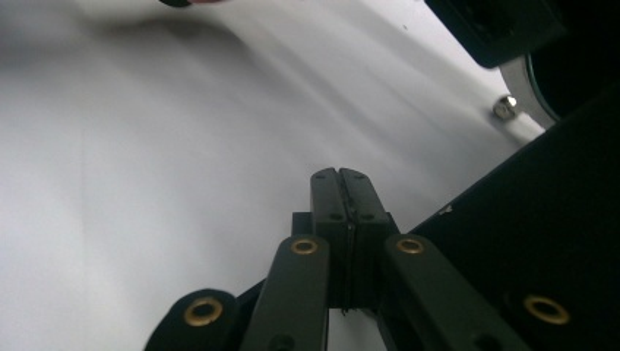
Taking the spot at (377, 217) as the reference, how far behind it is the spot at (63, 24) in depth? Compared with the spot at (377, 217), the spot at (63, 24) is farther from the lens by 0.072 m.
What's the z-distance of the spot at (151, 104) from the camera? The spot at (151, 104) lies at roughly 0.131 m from the camera.
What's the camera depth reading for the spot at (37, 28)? The distance from the camera to the spot at (37, 28) is 0.146 m.
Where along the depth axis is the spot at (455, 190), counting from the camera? Judging by eye, the spot at (455, 190) is 0.128 m from the camera.
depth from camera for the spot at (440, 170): The depth of the spot at (440, 170) is 0.132 m.
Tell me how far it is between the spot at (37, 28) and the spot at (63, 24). The vector from the spot at (37, 28) to the spot at (63, 24) has a length of 0.011 m.
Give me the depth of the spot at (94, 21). Seen from the camera, the spot at (94, 21) lies at a depth of 0.154 m.
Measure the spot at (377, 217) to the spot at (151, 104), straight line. Measured point to point, the spot at (377, 217) and the spot at (151, 104) are 0.106 m apart.
